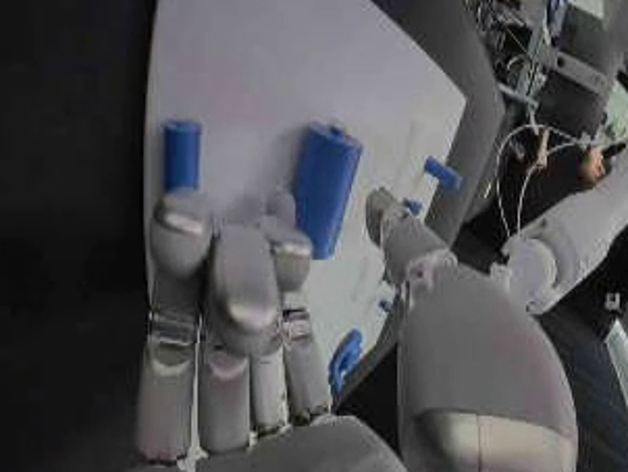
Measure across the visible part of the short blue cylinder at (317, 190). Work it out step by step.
Actual span ≈ 3.1 cm
Edge pixels: (293, 184), (348, 198)
Span in the image = sqrt((348 - 293)^2 + (198 - 184)^2) = 57 px
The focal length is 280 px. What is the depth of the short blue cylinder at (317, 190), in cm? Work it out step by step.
Depth = focal length * actual span / span in the image = 280 * 3.1 / 57 = 15.2 cm
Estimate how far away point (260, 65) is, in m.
0.116
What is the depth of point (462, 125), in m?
0.387
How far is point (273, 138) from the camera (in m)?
0.141
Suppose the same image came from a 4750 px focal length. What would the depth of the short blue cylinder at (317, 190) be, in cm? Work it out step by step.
Depth = focal length * actual span / span in the image = 4750 * 3.1 / 57 = 258.3 cm
